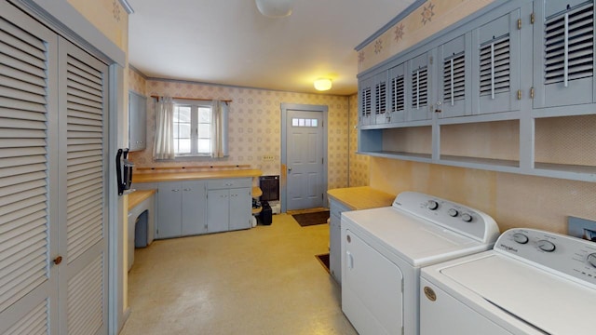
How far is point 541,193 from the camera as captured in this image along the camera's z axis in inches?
53.0

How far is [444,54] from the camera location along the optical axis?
1.59 meters

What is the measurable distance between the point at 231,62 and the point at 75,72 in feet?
7.09

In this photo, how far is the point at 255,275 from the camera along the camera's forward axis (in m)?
2.65

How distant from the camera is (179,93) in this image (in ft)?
13.6

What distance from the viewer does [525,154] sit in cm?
117

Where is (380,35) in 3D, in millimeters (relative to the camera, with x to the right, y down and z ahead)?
(824, -1318, 2391)

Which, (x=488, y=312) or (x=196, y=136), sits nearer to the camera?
(x=488, y=312)

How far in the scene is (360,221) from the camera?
69.4 inches

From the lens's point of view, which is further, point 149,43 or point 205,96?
point 205,96

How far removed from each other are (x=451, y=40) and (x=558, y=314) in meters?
1.52

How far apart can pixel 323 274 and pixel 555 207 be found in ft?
6.62

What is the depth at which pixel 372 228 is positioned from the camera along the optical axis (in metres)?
1.62

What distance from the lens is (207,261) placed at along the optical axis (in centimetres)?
298

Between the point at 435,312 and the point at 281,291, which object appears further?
the point at 281,291

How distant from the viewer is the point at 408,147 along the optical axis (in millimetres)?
2395

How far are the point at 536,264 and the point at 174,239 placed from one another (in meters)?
3.94

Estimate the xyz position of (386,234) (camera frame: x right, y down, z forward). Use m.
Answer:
(0.56, 0.43, 1.53)

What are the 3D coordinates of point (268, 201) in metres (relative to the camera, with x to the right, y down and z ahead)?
(-0.60, 0.69, 4.88)

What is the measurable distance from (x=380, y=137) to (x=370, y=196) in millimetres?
719

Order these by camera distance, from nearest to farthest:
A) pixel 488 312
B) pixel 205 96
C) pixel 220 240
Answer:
pixel 488 312
pixel 220 240
pixel 205 96

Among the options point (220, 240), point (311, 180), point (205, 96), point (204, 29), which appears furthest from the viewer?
point (311, 180)

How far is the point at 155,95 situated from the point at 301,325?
13.2ft
